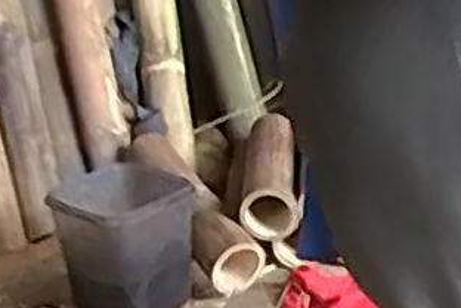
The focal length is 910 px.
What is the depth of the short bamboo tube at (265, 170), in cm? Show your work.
Opposite edges: (269, 113), (269, 243)
Physical size ≈ 14.9 cm
Size in pixels = 243 - 113 = 130 px
Depth = focal length * physical size / size in pixels = 910 * 14.9 / 130 = 104.3 cm
